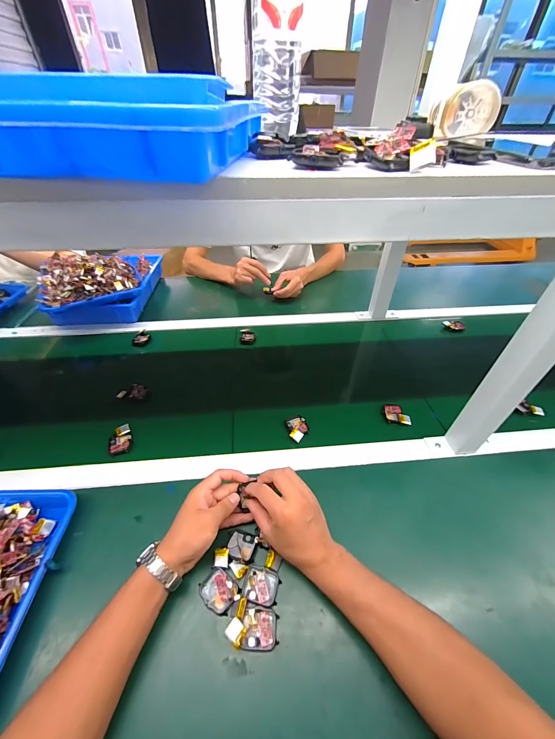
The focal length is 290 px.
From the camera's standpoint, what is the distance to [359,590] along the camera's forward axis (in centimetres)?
32.8

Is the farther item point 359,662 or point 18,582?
point 18,582

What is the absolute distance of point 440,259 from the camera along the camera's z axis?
2239 millimetres

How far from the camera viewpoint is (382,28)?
172.5 centimetres

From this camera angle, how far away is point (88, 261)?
790mm

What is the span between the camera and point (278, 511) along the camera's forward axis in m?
0.35

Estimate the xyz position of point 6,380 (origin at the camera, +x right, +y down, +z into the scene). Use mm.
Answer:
(-1074, 44, 1147)

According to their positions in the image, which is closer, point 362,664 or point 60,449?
point 362,664

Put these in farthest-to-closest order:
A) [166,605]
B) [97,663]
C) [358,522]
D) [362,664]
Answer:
1. [358,522]
2. [166,605]
3. [362,664]
4. [97,663]

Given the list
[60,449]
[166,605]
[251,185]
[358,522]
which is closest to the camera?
[251,185]

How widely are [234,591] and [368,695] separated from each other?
172 mm

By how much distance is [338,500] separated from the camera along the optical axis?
0.45 m

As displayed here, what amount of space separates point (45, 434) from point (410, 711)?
0.68 m

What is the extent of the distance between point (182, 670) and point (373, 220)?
1.689 ft

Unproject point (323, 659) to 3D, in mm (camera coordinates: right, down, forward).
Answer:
(52, 325, 324)

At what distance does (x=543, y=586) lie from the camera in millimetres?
371

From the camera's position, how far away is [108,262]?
822 mm

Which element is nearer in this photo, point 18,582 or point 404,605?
point 404,605

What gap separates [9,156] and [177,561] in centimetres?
41.2

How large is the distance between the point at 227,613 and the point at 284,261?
100.9 centimetres

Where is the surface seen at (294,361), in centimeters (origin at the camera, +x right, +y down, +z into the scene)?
(7.0, -3.6, 121.1)

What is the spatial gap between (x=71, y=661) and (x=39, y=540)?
0.18m

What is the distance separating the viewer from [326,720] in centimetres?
29.0
